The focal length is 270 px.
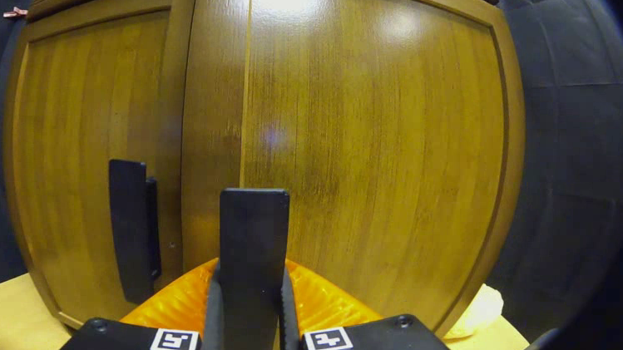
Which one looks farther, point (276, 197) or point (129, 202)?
point (129, 202)

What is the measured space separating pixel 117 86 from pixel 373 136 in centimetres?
19.8

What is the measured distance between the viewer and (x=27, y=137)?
152 millimetres

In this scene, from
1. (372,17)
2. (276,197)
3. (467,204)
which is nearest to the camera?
(276,197)

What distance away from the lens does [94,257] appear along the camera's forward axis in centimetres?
18.5

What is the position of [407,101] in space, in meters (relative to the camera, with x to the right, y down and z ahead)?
(0.065, -0.051, 0.162)

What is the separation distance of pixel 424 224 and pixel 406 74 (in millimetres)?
120

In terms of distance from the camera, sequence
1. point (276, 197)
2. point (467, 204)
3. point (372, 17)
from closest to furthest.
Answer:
point (276, 197) → point (372, 17) → point (467, 204)

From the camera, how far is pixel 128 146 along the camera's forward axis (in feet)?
0.561

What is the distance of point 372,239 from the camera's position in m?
0.178

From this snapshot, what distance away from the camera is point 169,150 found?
0.573 ft

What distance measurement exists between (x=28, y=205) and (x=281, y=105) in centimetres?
29.8

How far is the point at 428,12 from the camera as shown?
15.0cm

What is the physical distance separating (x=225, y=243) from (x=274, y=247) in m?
0.022

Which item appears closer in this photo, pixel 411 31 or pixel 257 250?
pixel 257 250

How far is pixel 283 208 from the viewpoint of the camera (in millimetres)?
113

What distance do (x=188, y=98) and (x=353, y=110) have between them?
0.096 m

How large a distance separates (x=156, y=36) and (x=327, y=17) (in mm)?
134

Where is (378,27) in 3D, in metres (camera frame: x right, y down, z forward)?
(0.050, -0.105, 0.146)

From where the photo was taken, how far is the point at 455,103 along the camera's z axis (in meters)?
0.171

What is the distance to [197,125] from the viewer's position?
0.428ft

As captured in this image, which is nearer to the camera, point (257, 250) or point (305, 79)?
point (257, 250)

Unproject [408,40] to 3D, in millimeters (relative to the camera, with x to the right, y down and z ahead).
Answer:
(73, -99, 153)
